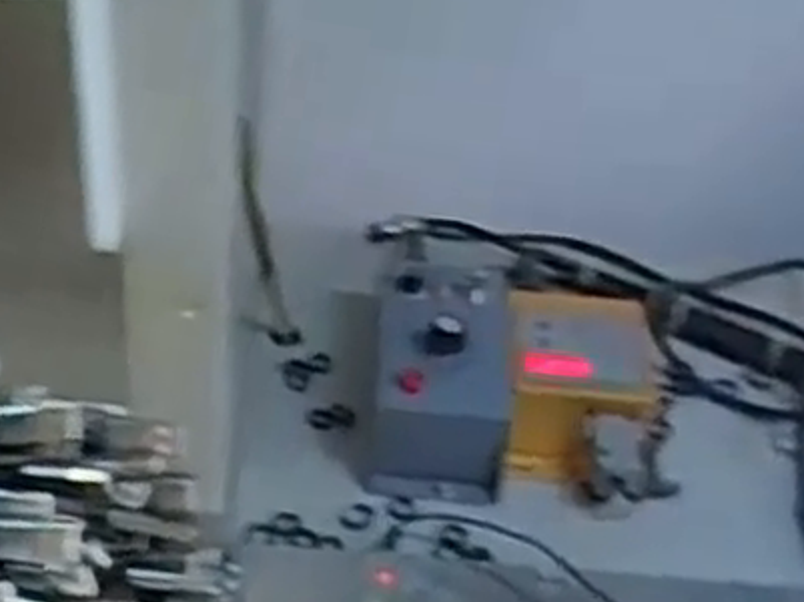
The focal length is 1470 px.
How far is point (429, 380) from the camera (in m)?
0.768
